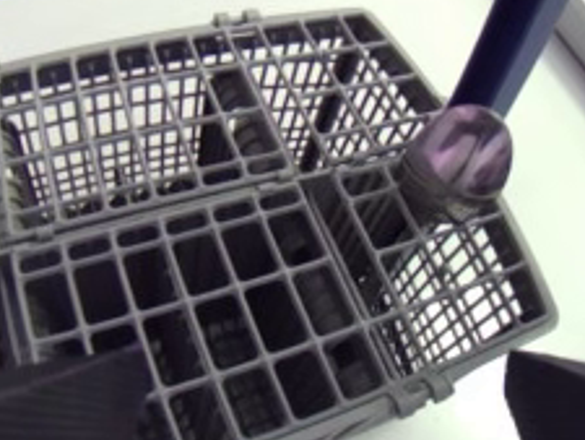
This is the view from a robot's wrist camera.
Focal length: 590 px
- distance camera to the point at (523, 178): 36.6 centimetres
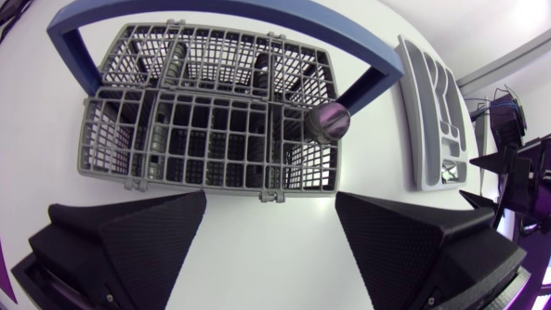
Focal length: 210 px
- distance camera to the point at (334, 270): 28.3 centimetres
